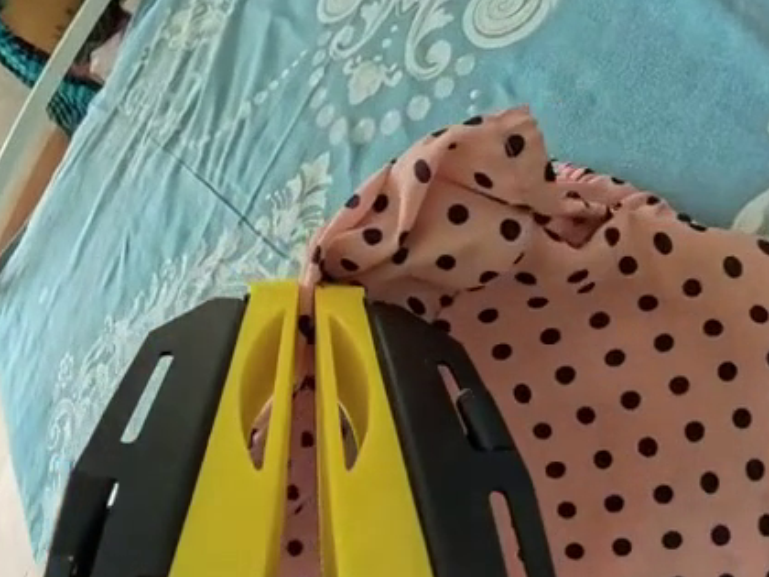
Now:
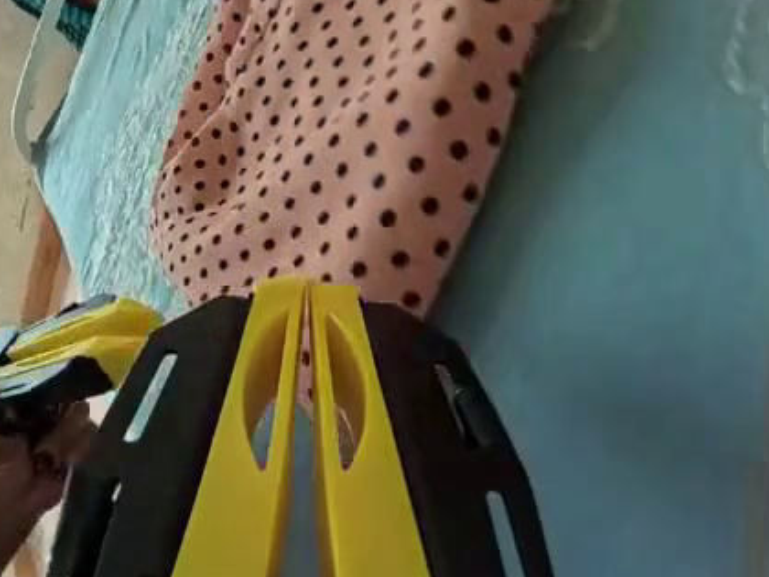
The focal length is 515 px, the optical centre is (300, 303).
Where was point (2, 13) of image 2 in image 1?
out of view
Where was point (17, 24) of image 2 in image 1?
out of view
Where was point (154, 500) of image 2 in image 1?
on the gripper
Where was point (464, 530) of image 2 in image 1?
on the gripper
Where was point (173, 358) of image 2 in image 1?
on the gripper
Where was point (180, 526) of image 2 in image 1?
on the gripper
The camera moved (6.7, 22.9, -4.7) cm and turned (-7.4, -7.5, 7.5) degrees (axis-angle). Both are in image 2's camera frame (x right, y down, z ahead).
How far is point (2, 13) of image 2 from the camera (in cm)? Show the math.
Same point in image 1: out of view, so can't triangulate
Estimated depth ≈ 223.7 cm
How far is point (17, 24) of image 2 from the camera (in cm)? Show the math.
Same point in image 1: out of view, so can't triangulate
Estimated depth ≈ 231.3 cm
